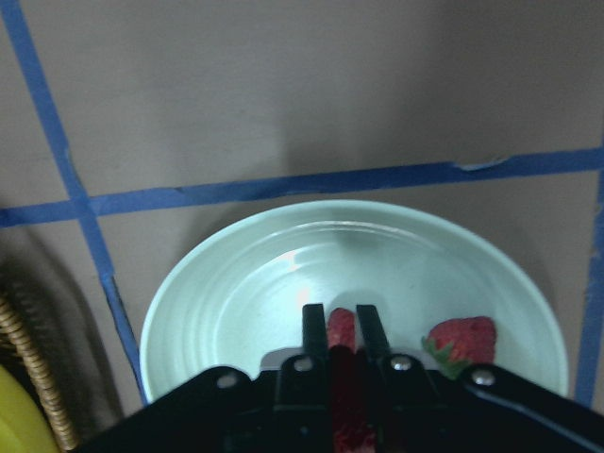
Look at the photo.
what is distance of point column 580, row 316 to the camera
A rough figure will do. 21 cm.
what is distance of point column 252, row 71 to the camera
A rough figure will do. 18 cm.
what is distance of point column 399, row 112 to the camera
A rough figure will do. 18 cm.
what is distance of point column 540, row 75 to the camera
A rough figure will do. 17 cm.
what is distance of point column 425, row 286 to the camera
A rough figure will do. 20 cm.
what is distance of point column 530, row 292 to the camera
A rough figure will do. 18 cm.
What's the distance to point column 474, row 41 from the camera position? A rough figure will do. 17 cm.
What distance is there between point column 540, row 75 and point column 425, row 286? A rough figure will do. 10 cm.
